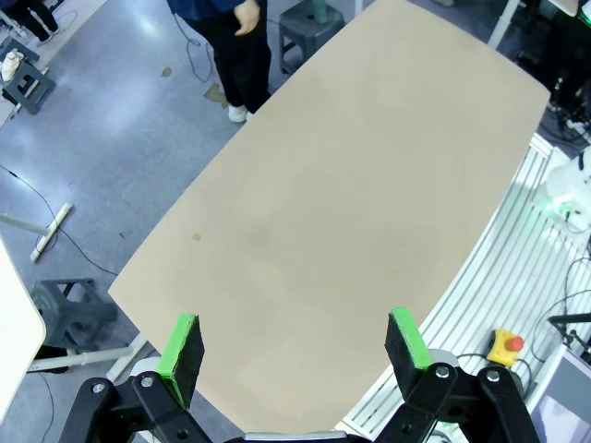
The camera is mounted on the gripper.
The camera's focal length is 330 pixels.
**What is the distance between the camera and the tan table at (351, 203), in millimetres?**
Roughly 713 millimetres from the viewpoint.

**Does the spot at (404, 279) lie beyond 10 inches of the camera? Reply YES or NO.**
YES

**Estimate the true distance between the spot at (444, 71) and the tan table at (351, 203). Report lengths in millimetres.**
Close to 463 millimetres.

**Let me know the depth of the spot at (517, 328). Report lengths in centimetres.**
It's about 72.8 centimetres away.

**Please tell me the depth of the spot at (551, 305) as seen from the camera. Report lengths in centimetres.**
It's roughly 72.5 centimetres from the lens.

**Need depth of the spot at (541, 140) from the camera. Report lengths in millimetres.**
829 millimetres, roughly.

